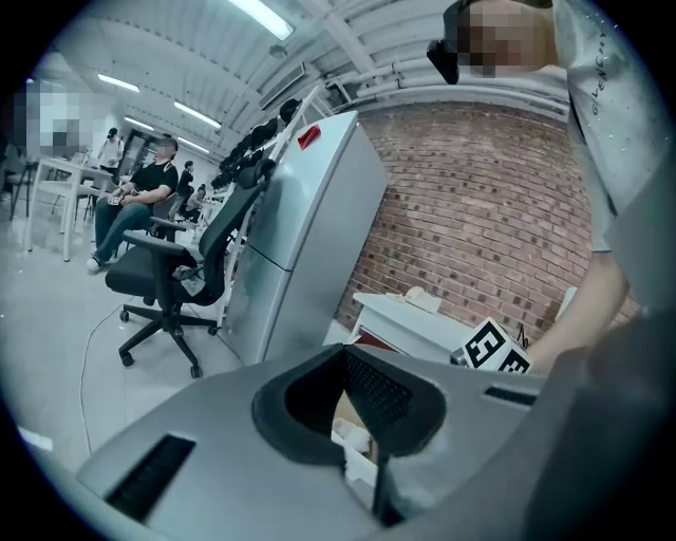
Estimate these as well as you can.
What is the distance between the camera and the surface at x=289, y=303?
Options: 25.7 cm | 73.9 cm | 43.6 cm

73.9 cm

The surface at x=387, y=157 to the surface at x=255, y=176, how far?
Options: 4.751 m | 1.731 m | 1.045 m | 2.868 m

1.045 m

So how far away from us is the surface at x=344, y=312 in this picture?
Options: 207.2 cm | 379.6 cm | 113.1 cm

113.1 cm

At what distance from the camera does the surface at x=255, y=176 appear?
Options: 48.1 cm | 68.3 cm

68.3 cm

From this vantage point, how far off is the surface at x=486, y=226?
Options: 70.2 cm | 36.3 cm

70.2 cm

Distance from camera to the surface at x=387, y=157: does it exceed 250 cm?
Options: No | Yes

No

